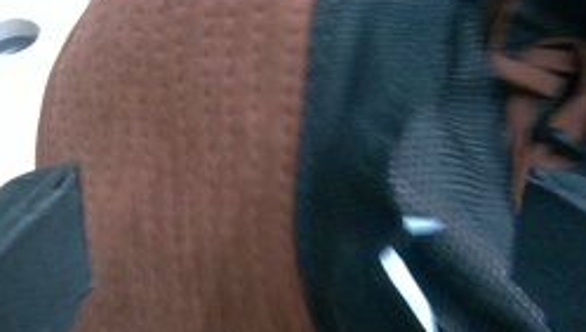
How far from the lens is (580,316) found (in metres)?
0.08

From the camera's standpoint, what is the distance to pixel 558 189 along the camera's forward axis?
8.8 centimetres

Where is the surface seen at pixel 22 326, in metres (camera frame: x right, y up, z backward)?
(-0.039, -0.023, -0.070)

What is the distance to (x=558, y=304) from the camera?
87 mm

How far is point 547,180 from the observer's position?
0.09m

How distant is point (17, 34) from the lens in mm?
375

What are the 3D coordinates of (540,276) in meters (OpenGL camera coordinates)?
(0.042, -0.019, -0.091)

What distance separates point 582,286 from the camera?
0.268 feet

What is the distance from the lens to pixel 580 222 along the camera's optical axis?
0.269ft

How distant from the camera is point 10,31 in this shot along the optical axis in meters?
0.38

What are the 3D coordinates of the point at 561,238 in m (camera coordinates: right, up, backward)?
(0.043, -0.012, -0.086)

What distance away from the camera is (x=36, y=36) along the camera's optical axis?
374mm
